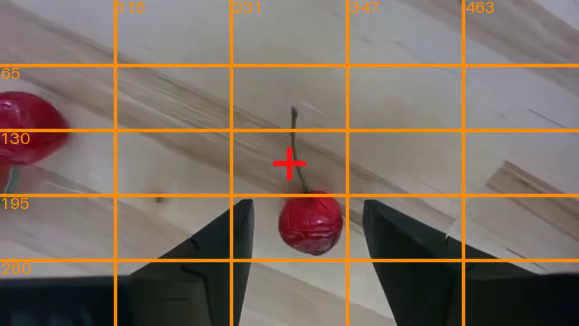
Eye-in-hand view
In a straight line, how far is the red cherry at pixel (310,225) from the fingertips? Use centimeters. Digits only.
0.9

